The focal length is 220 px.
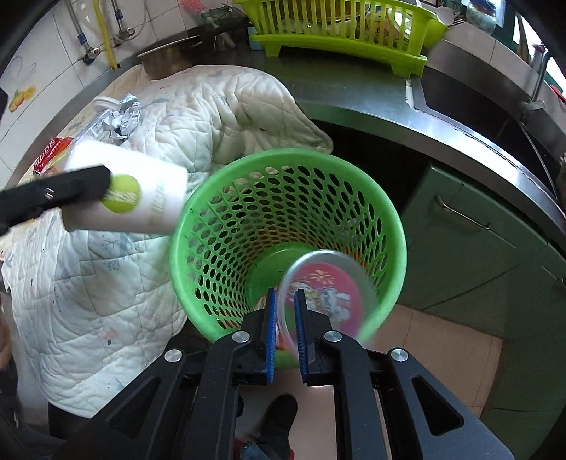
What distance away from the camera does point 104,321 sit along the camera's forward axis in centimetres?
19.1

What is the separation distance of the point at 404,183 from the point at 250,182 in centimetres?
25.5

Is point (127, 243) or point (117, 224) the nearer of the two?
point (117, 224)

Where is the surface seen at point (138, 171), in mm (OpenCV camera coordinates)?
(-88, -43, 107)

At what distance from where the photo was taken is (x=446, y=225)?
317mm

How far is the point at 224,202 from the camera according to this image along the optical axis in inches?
11.88

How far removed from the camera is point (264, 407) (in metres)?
0.687

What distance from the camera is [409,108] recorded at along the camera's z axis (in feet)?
0.793

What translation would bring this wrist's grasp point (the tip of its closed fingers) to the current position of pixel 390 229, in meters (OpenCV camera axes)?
(0.125, -0.049, 0.103)

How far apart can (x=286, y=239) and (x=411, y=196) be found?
26.2 centimetres

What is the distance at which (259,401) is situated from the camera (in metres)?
0.699

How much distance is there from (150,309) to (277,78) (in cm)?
42.5

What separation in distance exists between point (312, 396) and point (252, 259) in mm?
652

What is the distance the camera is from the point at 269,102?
0.270 metres

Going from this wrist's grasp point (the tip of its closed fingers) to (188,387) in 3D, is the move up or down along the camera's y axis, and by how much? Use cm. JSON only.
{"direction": "down", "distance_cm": 1.8}

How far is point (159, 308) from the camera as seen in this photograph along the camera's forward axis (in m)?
0.284

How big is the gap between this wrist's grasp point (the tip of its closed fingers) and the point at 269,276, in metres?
0.341

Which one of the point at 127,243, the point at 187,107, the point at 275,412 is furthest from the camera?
the point at 275,412

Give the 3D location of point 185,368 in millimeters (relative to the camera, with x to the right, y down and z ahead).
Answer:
(-35, 46, 63)

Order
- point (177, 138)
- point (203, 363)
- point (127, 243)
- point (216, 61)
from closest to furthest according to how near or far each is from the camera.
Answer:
point (203, 363) → point (127, 243) → point (177, 138) → point (216, 61)

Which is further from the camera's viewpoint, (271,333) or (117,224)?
(117,224)

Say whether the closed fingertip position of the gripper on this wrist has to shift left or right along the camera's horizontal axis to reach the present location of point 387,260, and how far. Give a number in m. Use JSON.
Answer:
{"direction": "right", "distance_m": 0.119}

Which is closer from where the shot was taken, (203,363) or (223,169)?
(203,363)

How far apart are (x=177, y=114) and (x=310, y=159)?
21.0cm

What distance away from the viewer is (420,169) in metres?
0.280

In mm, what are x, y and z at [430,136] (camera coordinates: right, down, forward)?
(195, -137, 213)

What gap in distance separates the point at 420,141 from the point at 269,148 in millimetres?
266
